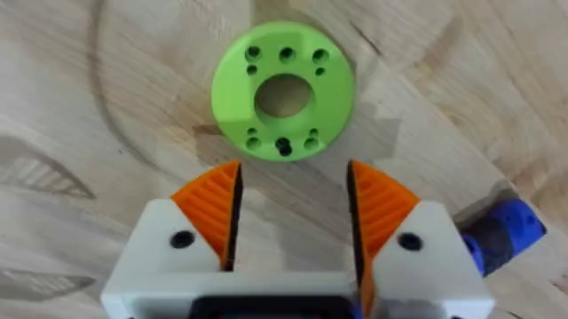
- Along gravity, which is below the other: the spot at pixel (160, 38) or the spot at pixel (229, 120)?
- the spot at pixel (160, 38)
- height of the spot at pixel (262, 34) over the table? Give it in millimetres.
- 20 mm
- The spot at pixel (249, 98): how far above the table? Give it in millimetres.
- 21 mm
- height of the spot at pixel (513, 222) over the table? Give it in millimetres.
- 28 mm
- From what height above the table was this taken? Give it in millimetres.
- 205 mm
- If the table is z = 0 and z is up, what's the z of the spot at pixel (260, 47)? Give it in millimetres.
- 21 mm
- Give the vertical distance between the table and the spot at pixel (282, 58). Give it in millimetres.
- 17 mm
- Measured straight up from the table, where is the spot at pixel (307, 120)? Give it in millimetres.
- 19 mm
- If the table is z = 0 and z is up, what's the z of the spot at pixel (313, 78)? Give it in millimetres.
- 20 mm
